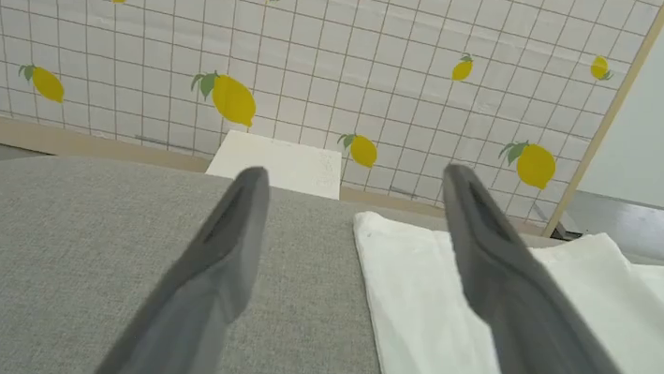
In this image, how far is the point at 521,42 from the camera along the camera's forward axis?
2.532 feet

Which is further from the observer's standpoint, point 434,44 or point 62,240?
point 434,44

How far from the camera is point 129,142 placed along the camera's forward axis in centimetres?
90.8

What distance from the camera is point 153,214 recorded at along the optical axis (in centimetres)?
32.4

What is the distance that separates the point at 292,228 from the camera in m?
0.338

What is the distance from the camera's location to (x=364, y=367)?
0.811 feet

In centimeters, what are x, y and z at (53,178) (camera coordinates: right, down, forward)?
(-20.8, -0.7, 34.2)

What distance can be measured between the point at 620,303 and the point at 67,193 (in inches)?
15.81

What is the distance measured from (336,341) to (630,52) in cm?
79.6

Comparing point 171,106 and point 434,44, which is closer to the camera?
point 434,44

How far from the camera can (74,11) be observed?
30.31 inches

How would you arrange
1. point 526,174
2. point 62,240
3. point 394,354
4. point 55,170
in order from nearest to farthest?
point 394,354, point 62,240, point 55,170, point 526,174

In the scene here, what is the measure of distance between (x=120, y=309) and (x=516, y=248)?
0.730ft

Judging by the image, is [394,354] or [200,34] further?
[200,34]

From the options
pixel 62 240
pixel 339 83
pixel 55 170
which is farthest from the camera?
pixel 339 83

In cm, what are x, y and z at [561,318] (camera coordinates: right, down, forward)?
(4.0, 2.3, 8.1)

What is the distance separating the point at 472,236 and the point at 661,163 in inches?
49.19

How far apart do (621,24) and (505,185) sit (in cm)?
35.2

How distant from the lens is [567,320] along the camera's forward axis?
0.263 ft

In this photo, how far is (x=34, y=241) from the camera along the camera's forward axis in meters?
0.283

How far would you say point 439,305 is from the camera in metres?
0.295

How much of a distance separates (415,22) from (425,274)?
1.848 feet

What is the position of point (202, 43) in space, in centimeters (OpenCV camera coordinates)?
(-22.8, -25.4, 79.3)
